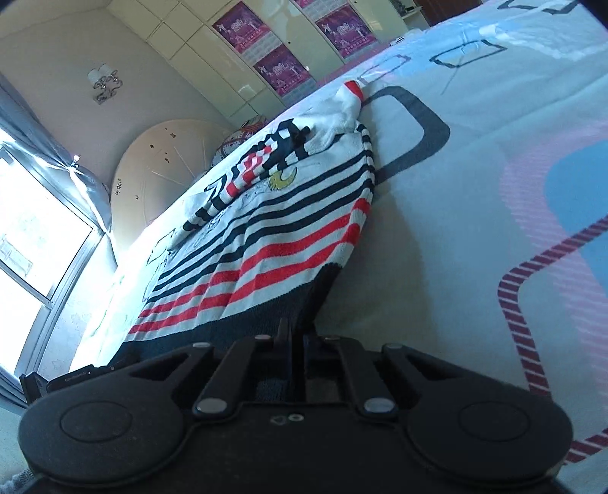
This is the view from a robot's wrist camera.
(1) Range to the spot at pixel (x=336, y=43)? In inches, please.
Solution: Estimated at 82.7 inches.
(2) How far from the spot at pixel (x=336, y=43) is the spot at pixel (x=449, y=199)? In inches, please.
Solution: They're about 109.6 inches apart.
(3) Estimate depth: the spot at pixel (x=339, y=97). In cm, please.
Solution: Looks like 43.7 centimetres.
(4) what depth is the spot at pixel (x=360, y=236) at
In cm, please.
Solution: Maybe 21.9 centimetres.
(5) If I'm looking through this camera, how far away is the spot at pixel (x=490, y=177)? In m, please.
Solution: 0.164 metres from the camera.
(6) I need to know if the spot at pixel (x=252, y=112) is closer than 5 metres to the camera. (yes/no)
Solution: yes
